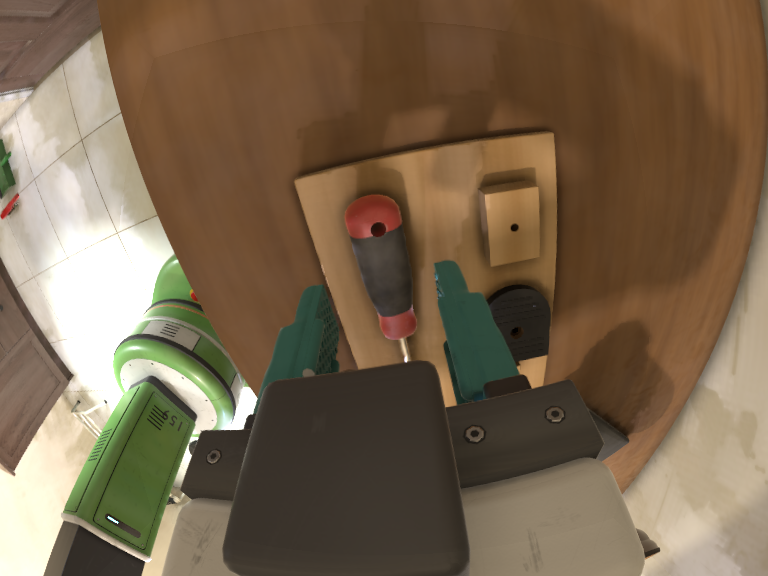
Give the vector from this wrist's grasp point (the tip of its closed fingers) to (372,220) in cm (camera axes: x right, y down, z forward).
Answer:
(-0.6, -4.1, 2.3)

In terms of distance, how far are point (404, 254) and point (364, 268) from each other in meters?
0.025

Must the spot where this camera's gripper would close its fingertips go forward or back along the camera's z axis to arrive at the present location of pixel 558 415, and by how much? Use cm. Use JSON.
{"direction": "back", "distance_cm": 9.7}

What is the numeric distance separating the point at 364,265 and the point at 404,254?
0.97 inches

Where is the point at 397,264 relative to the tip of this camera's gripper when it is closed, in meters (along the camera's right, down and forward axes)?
(0.008, -0.019, 0.042)

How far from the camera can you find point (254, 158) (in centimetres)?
19.8

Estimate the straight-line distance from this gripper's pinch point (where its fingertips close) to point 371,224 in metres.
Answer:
0.047

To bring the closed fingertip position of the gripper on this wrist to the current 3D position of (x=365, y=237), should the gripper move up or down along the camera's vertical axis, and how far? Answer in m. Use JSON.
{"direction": "up", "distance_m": 0.033}

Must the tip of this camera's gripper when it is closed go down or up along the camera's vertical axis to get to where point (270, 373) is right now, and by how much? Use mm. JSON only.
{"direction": "down", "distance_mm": 24}

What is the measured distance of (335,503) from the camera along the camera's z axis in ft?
0.117

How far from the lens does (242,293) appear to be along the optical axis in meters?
0.251

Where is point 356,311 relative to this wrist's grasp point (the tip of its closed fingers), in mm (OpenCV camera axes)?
(-20, 13, 93)

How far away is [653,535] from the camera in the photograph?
1.388ft

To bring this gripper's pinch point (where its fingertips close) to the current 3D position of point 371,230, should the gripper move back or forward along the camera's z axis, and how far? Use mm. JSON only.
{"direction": "forward", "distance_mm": 35}

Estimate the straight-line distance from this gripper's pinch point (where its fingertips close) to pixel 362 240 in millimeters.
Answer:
45

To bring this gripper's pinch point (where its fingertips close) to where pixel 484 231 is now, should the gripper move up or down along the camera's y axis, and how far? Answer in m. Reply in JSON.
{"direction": "up", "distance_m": 0.042}

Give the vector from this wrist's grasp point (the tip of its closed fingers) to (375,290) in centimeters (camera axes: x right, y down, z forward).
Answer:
(-0.5, -0.3, 5.0)

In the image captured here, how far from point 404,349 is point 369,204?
11.9 cm

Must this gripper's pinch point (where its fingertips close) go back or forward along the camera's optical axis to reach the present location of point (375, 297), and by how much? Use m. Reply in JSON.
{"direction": "forward", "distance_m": 0.054}

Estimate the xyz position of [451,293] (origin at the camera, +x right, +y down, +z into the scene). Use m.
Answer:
(0.025, 0.002, 0.126)
